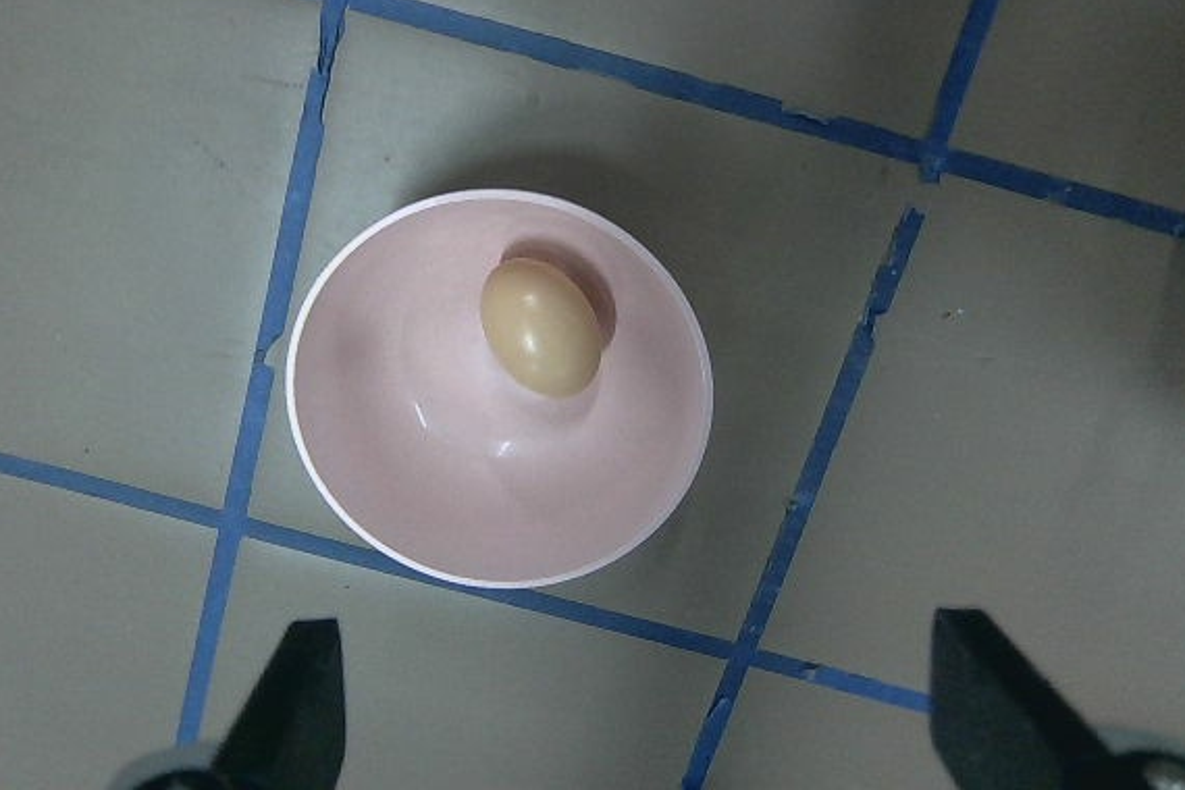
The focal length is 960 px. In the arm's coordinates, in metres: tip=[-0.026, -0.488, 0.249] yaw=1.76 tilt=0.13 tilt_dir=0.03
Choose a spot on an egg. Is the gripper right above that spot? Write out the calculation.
Egg: pixel (541, 327)
Where the gripper would land: (600, 300)
Offset right in the picture ≈ -0.022 m
Offset up in the picture ≈ -0.005 m
Picture right, in the arm's axes = (cos(yaw), sin(yaw)) = (cos(1.76), sin(1.76)) = (-0.188, 0.982)
Picture up, in the arm's axes = (-sin(yaw), cos(yaw)) = (-0.982, -0.188)
Move = offset right · picture right + offset up · picture up = -0.022 · (-0.188, 0.982) + (-0.005) · (-0.982, -0.188) = (0.009, -0.021) m
Goal = tip + move = (-0.026, -0.488) + (0.009, -0.021) = (-0.017, -0.509) m
Length of the move = √(0.009² + (-0.021)²) = 0.023 m
Lined up (within 0.02 m)? 0.023 ≥ 0.02, so no
